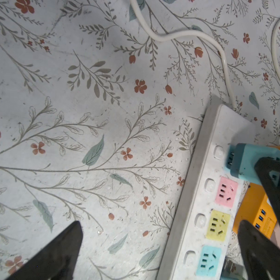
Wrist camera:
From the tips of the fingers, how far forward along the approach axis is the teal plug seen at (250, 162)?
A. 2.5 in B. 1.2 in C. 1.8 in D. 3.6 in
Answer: D.
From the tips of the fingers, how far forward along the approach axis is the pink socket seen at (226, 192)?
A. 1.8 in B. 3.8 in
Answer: B.
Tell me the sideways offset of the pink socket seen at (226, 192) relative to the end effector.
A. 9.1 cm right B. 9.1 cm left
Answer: A.
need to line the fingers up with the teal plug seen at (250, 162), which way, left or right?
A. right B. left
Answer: A.
